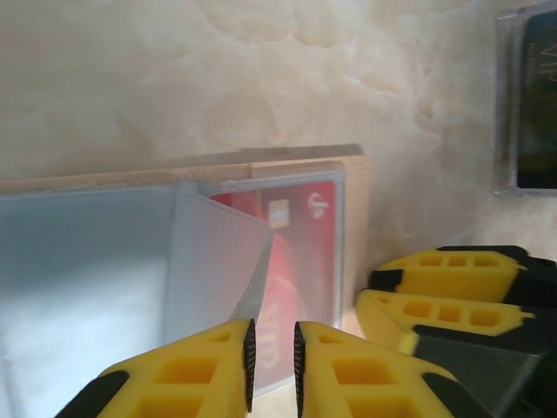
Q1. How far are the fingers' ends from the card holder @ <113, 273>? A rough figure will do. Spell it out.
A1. Six centimetres.

